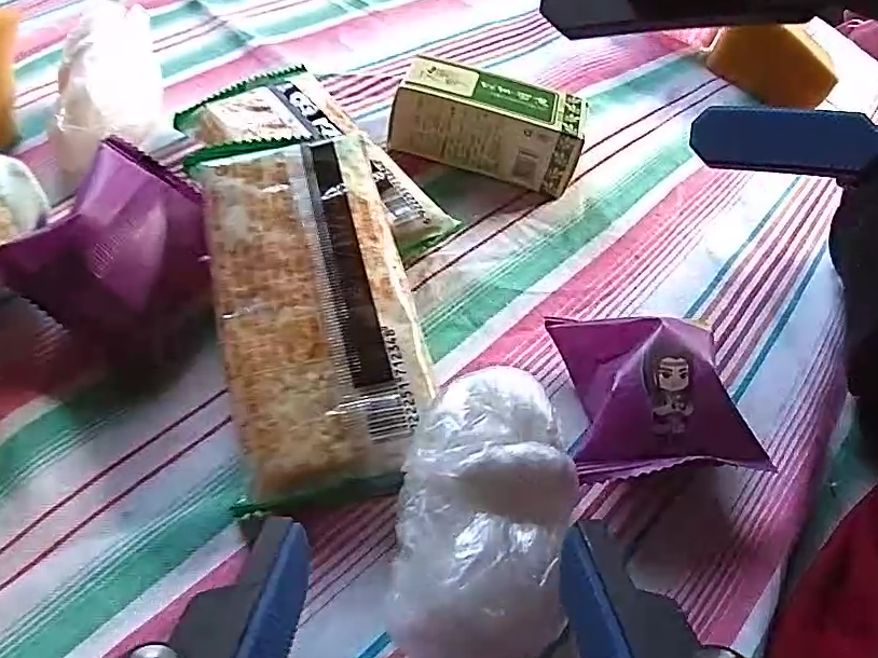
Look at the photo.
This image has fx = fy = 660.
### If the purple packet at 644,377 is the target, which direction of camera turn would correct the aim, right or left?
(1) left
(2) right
2

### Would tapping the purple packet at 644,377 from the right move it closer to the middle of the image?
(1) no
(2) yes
2

